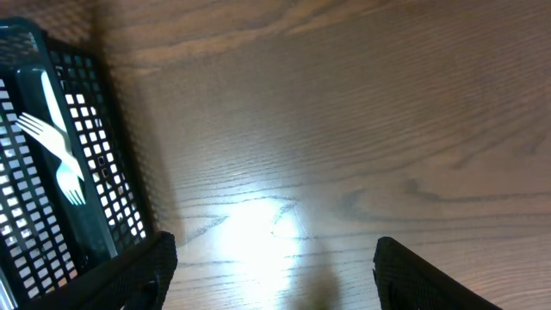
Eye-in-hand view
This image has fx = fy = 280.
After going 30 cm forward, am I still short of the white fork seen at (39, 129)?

no

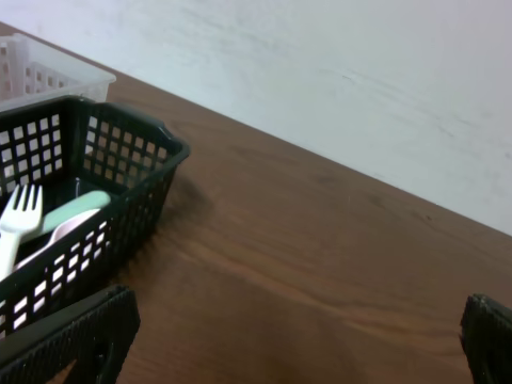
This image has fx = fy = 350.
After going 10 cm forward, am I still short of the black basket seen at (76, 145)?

yes

